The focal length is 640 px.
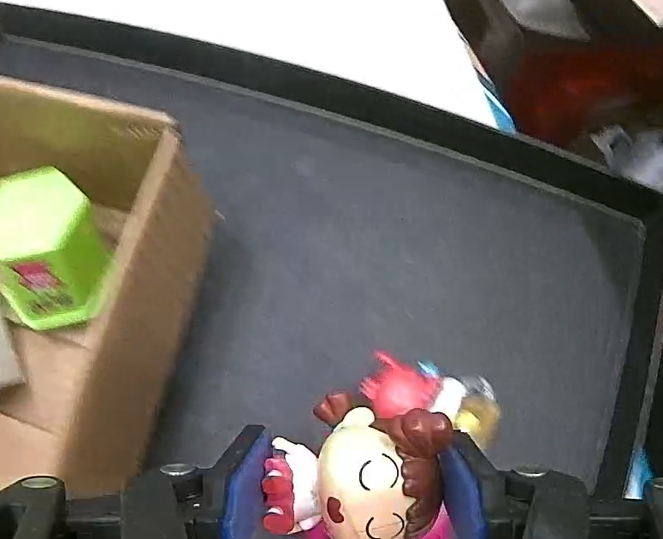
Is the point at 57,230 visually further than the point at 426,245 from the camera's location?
No

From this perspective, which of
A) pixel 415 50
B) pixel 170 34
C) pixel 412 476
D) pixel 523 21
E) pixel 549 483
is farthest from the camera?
pixel 523 21

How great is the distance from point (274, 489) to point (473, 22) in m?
0.448

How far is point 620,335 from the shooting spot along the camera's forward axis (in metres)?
0.313

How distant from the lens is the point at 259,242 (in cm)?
31.9

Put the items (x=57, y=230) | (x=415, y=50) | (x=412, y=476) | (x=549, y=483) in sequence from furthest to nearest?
(x=415, y=50) > (x=57, y=230) > (x=412, y=476) > (x=549, y=483)

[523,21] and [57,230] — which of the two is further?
[523,21]

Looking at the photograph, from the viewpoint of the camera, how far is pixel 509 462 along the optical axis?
11.54 inches

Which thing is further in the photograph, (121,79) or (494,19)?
(494,19)

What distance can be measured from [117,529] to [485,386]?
227 mm

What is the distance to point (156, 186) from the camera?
0.217 metres

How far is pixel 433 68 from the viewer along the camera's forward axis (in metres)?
0.363

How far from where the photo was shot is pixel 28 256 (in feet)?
0.788

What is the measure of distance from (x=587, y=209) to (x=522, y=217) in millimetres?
40

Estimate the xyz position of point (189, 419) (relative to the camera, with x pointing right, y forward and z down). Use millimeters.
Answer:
(-68, 292, 71)

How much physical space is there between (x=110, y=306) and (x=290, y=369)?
0.117m

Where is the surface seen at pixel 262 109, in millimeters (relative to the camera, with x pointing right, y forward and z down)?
(-38, 341, -87)

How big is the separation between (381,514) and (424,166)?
242 mm

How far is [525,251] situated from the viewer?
0.324 m

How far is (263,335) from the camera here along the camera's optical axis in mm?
306

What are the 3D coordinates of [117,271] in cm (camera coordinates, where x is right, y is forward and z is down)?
(-7.3, 20.8, 0.0)

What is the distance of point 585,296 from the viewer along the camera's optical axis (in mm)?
319

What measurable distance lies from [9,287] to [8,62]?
177mm
